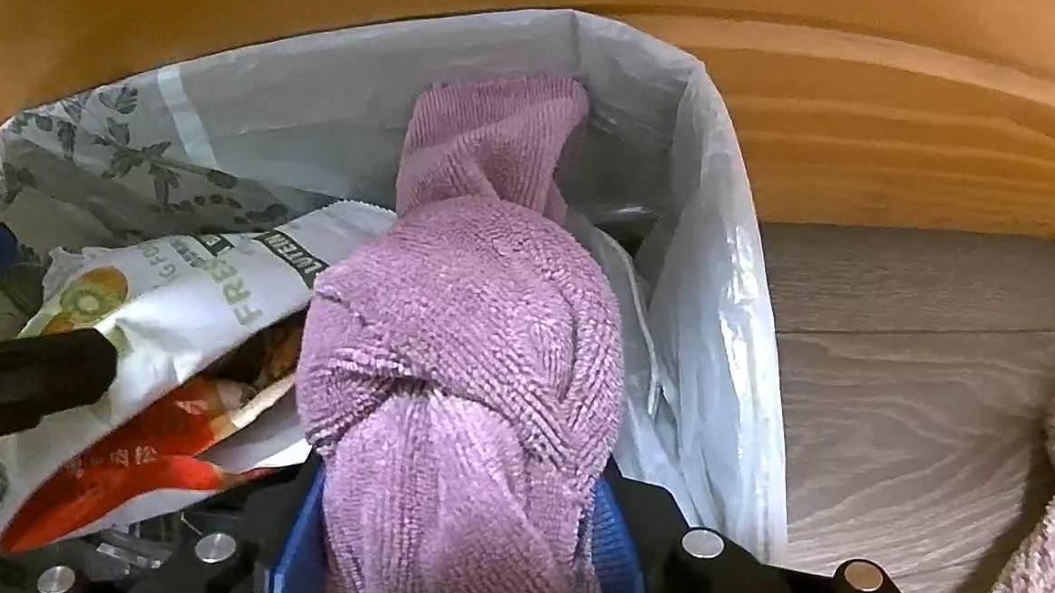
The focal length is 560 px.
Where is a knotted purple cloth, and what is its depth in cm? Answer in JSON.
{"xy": [466, 421], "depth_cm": 8.8}
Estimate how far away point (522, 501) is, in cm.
8.5
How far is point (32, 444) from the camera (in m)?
0.098
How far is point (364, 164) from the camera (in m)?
0.176
